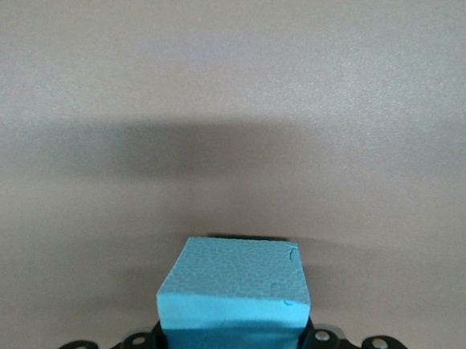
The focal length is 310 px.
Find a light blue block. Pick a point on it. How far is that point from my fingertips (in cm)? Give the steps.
Where the fingertips would meet: pixel (238, 306), depth ≈ 16.4 cm
Light blue block: pixel (235, 302), depth ≈ 11.6 cm
Forward = object depth - fingertip depth = 11.6 - 16.4 = -4.8 cm
Right of the fingertips ≈ 0.2 cm
Down from the fingertips ≈ -1.9 cm
Straight-line distance = sqrt(forward^2 + right^2 + down^2) = sqrt((-4.8)^2 + 0.2^2 + (-1.9)^2) = 5.2 cm
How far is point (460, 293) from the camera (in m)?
0.183
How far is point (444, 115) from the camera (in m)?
0.160
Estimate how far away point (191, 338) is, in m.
0.121
